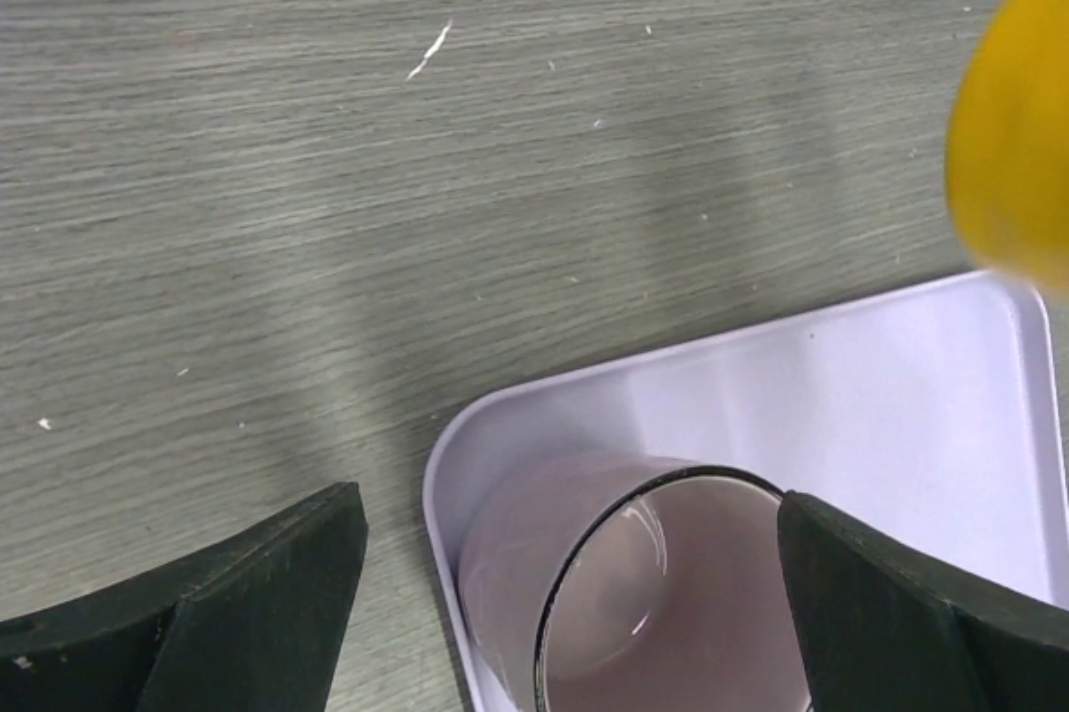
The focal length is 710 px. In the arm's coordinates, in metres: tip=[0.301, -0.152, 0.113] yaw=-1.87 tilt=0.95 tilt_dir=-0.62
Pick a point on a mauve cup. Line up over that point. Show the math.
Mauve cup: at (625, 606)
Spot straight below the gripper: (457, 473)
Offset right in the image ~ 0.060 m
Offset up in the image ~ -0.049 m
Image right, in the arm's axes = (cos(yaw), sin(yaw)) = (cos(-1.87), sin(-1.87)) = (-0.295, -0.956)
Image up, in the arm's axes = (-sin(yaw), cos(yaw)) = (0.956, -0.295)
Move = offset right * image right + offset up * image up = 0.060 * (-0.295, -0.956) + (-0.049) * (0.956, -0.295) = (-0.065, -0.043) m
New position = tip + move = (0.301, -0.152) + (-0.065, -0.043) = (0.236, -0.195) m
Distance to move = sqrt((-0.065)**2 + (-0.043)**2) = 0.078 m
Already lined up (within 0.02 m)? 0.078 >= 0.02, so no
